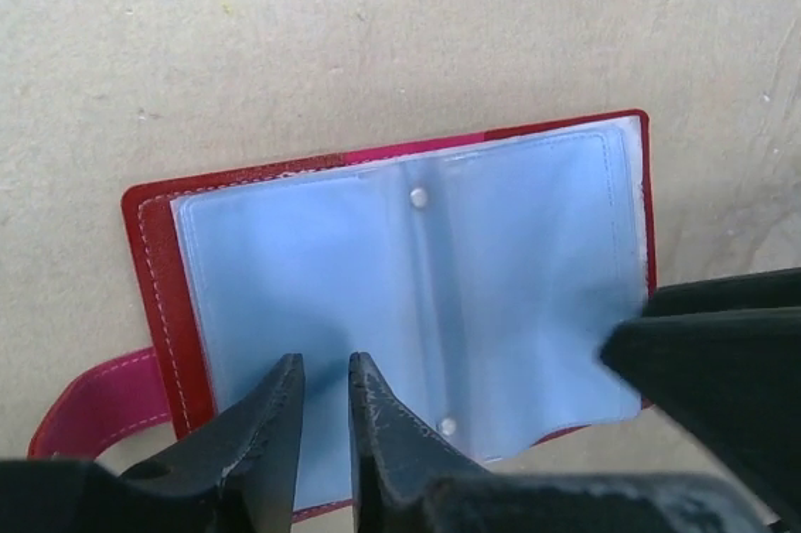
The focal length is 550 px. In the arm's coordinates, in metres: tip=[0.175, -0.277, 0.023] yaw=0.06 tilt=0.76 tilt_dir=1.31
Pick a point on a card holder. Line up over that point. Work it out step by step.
Card holder: at (479, 265)
Where the gripper would land: (321, 362)
Gap right in the image: about 0.048 m
Gap up in the image: about 0.026 m
Image right, in the arm's axes = (cos(yaw), sin(yaw)) = (cos(0.06), sin(0.06)) = (0.998, 0.060)
Image up, in the arm's axes = (-sin(yaw), cos(yaw)) = (-0.060, 0.998)
Move = gap right * image right + gap up * image up = 0.048 * (0.998, 0.060) + 0.026 * (-0.060, 0.998) = (0.046, 0.029) m
Goal = tip + move = (0.175, -0.277) + (0.046, 0.029) = (0.221, -0.248) m
Distance to move = sqrt(0.046^2 + 0.029^2) = 0.054 m
Lined up before moving (within 0.02 m)? 0.054 >= 0.02, so no
